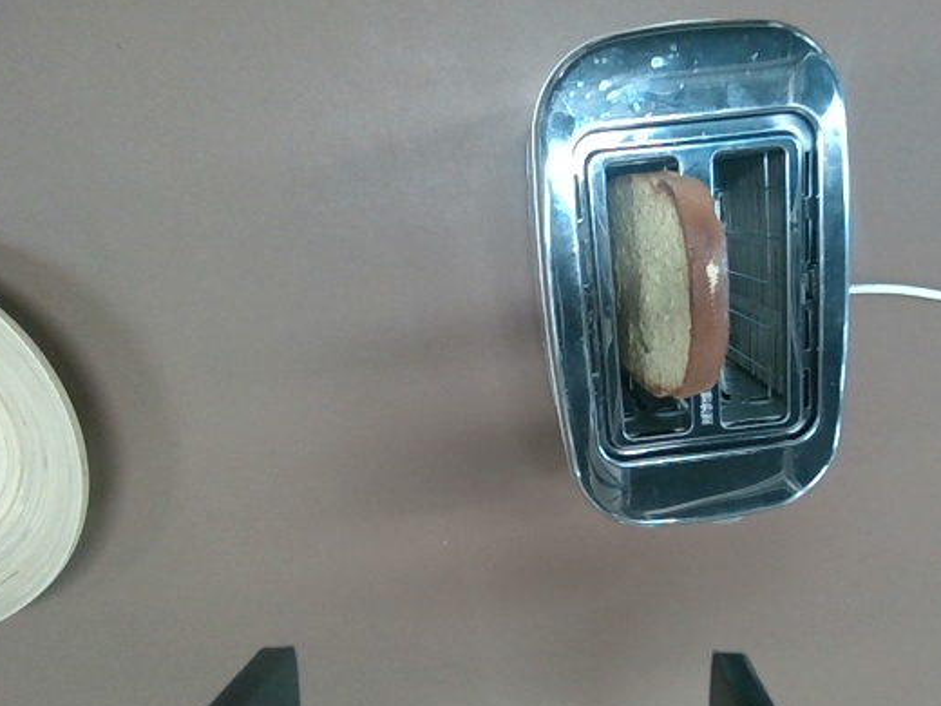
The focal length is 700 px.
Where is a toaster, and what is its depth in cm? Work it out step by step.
Location: (690, 493)
Edge pixels: (682, 24), (701, 520)
Span in the image = sqrt((701 - 682)**2 + (520 - 24)**2) = 496 px
Actual span ~ 24.6 cm
Depth = focal length * actual span / span in the image = 700 * 24.6 / 496 = 34.7 cm
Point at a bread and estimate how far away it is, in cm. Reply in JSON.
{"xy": [663, 285], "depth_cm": 32.7}
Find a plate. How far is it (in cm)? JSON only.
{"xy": [11, 467], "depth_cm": 52.1}
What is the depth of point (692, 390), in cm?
32.6
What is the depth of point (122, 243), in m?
0.498
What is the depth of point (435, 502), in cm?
56.8
